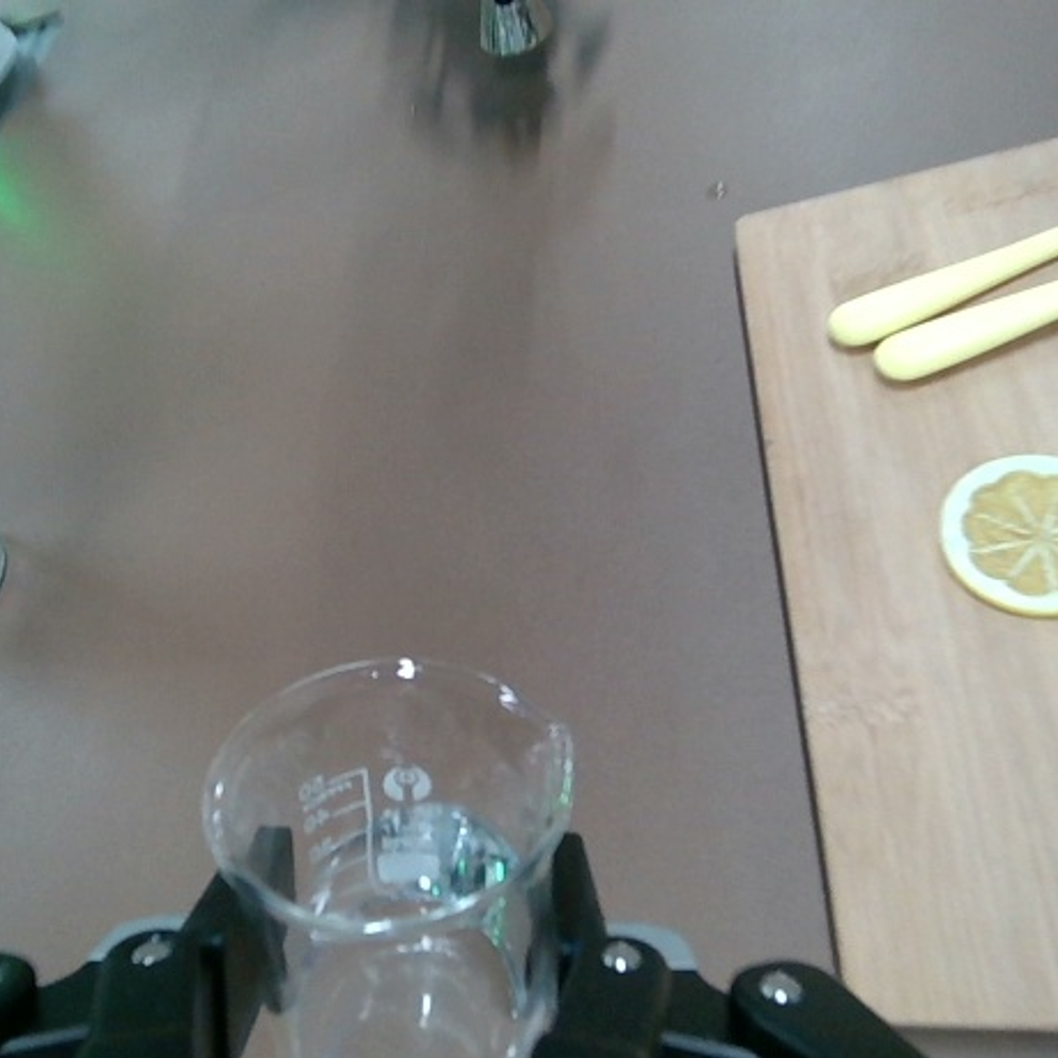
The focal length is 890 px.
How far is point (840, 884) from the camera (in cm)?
26.8
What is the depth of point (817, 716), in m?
0.292
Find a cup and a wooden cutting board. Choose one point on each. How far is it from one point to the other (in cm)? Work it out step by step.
Cup: at (415, 783), depth ≈ 16.9 cm
Wooden cutting board: at (1008, 764), depth ≈ 26.5 cm
Offset across the image ≈ 17.3 cm
Depth offset = 26.5 - 16.9 = 9.6 cm
Distance = √(offset across the image² + depth offset²) = √(17.3² + 9.6²) = 19.8 cm
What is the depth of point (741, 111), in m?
0.456
